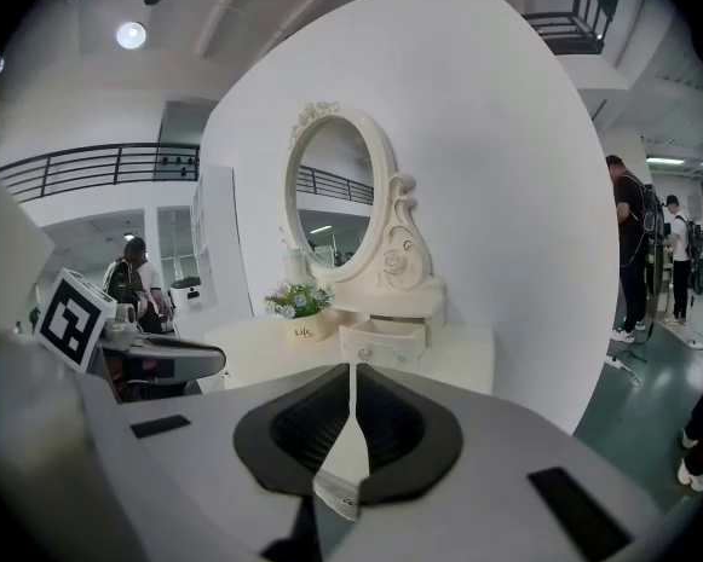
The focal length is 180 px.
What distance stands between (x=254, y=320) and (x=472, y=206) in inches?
35.87

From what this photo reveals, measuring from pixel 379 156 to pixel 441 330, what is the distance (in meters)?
0.49

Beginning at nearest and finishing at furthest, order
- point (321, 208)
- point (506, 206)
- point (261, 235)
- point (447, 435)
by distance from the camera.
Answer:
point (447, 435)
point (506, 206)
point (321, 208)
point (261, 235)

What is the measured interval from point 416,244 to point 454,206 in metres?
0.14

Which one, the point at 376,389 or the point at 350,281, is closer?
the point at 376,389

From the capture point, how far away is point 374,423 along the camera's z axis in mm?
83

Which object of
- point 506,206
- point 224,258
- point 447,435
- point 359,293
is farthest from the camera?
point 224,258

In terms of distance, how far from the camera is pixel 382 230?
1.605 ft

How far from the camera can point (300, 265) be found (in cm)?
68.0

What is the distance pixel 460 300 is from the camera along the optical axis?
0.43 meters

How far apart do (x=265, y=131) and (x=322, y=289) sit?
1.08 m

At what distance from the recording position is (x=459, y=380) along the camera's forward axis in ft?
0.84

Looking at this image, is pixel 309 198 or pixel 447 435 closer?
pixel 447 435

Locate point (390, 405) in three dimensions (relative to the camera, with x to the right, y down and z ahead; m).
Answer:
(0.018, 0.058, 0.075)

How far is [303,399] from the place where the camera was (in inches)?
2.66

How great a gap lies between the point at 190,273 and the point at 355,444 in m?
3.76

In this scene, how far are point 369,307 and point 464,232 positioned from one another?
298 mm

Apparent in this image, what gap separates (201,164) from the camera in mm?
2336

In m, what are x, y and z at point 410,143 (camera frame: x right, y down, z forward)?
(0.161, -0.380, 0.418)

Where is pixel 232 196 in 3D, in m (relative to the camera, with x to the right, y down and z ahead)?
(-0.970, -0.687, 1.270)

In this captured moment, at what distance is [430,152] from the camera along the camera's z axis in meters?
0.40

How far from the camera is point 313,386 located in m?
0.08
